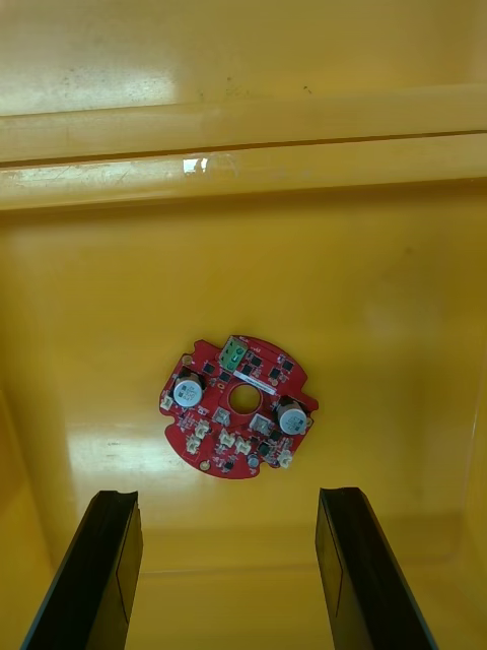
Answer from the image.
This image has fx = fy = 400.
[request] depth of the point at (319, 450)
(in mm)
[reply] The point at (319, 450) sits about 260 millimetres away.
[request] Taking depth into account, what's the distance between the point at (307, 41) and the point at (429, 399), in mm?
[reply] That's roughly 212 millimetres.
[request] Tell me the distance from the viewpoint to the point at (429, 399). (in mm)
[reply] That's 248 millimetres.
